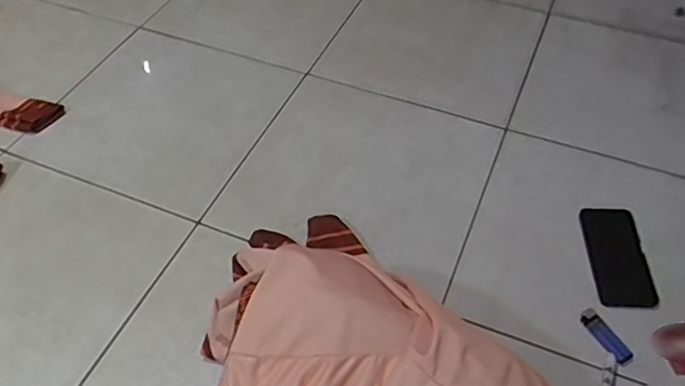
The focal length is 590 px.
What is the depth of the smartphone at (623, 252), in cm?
88.9
